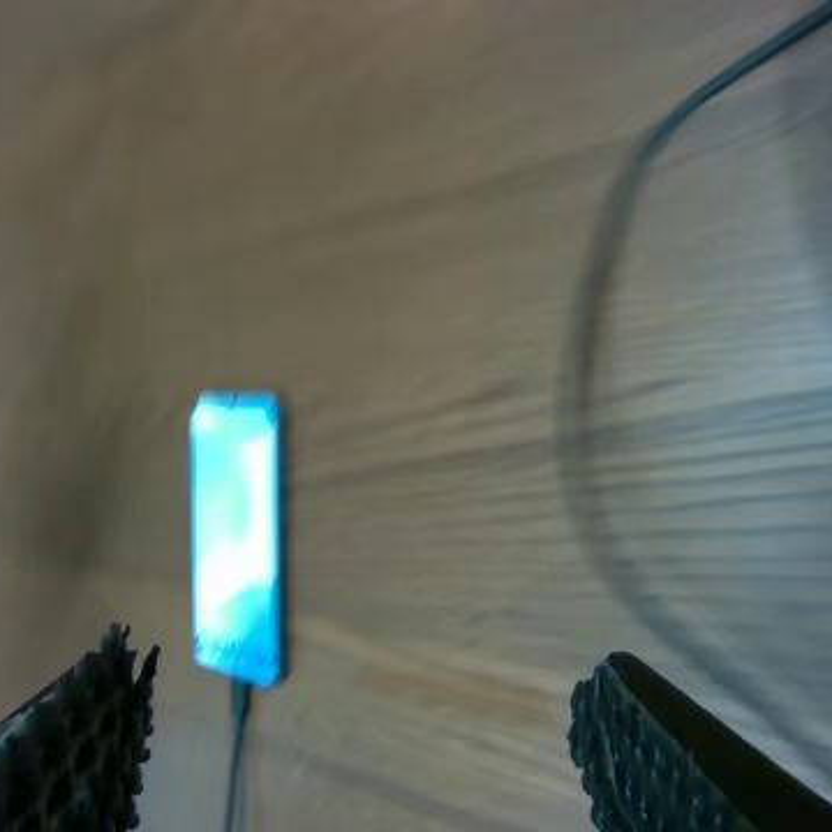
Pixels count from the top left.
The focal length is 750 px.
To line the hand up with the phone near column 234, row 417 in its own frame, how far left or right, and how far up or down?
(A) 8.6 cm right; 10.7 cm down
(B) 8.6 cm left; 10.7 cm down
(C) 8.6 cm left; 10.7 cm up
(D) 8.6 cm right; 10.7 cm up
B
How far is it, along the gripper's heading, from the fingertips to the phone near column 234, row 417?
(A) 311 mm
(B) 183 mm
A
